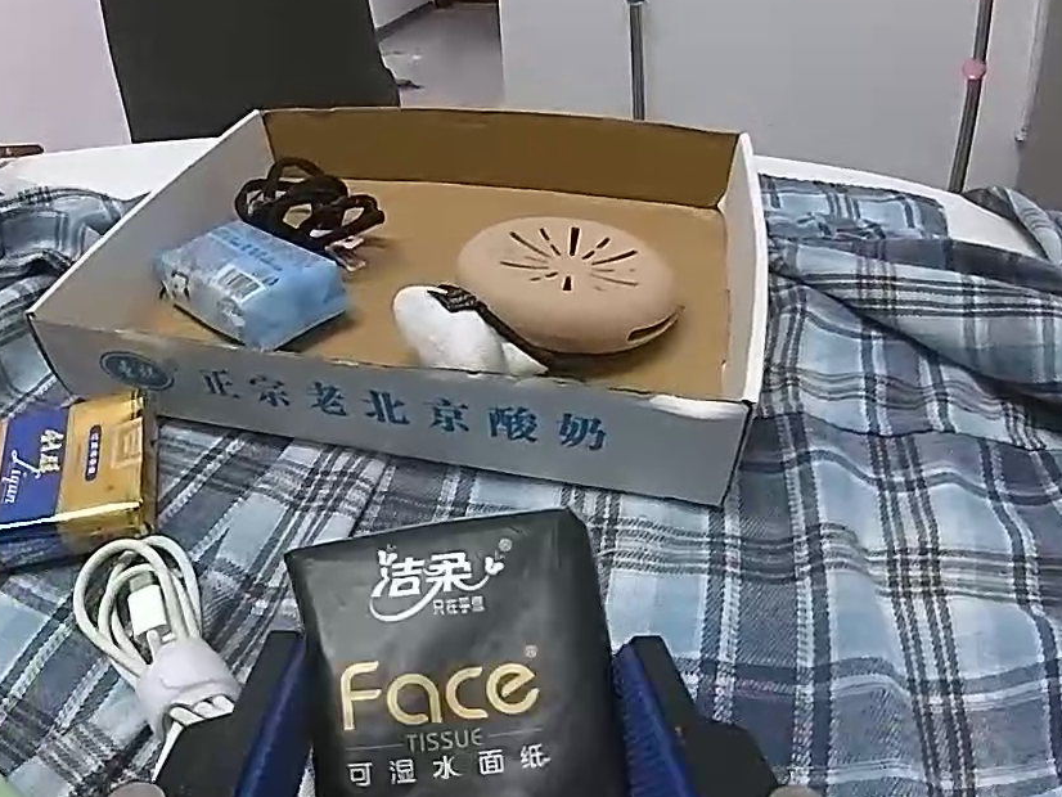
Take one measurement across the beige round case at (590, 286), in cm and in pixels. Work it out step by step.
Actual size ≈ 7.7 cm
Endpoints: (457, 281), (677, 290)
Apparent size = sqrt((677 - 457)^2 + (290 - 281)^2) = 220 px
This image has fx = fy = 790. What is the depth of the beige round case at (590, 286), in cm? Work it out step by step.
Distance from the camera = focal length * actual size / apparent size = 790 * 7.7 / 220 = 27.6 cm
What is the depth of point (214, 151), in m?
0.340
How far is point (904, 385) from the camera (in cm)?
25.2
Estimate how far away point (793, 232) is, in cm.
32.6
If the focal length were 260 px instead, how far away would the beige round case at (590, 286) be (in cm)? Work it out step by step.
Distance from the camera = focal length * actual size / apparent size = 260 * 7.7 / 220 = 9.1 cm
